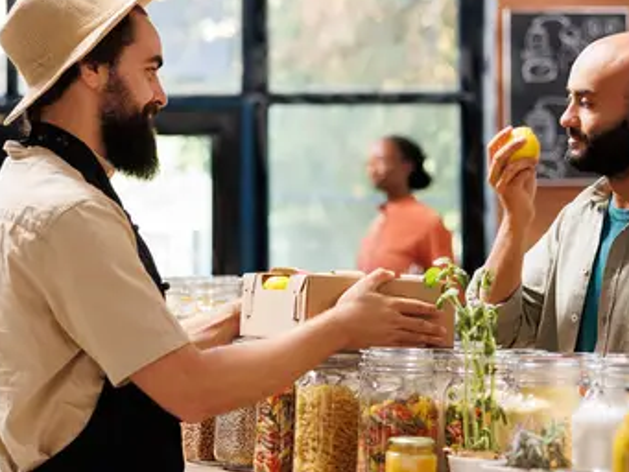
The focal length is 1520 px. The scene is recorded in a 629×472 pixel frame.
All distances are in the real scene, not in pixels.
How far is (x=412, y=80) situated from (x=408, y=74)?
30 mm

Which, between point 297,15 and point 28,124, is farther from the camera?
point 297,15

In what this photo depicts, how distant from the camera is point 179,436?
2.46 meters

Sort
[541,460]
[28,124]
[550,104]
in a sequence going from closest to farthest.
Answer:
[541,460]
[28,124]
[550,104]

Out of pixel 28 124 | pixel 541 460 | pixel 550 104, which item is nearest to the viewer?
pixel 541 460

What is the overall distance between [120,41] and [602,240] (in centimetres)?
117

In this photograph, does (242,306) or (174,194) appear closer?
(242,306)

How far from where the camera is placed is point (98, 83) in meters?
2.49

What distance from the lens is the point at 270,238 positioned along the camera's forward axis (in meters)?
6.76

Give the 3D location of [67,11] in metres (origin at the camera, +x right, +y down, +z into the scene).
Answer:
(-0.40, -0.37, 2.48)

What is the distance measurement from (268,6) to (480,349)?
15.1 ft

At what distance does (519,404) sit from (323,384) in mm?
402

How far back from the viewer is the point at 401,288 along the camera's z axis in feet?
8.23

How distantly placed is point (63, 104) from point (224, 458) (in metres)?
0.78

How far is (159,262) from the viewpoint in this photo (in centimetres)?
675

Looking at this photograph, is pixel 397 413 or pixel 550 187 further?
pixel 550 187

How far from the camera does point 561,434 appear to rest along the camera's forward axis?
2.17 meters

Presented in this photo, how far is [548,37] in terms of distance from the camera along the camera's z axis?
256 inches

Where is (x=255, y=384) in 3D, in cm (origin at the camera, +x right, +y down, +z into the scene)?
(-9, 23, 232)

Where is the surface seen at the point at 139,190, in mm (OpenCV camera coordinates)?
(-782, -202, 6768)

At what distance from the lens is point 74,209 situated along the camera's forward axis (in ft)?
7.46

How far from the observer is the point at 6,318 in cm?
232

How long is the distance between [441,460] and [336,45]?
4.54 metres
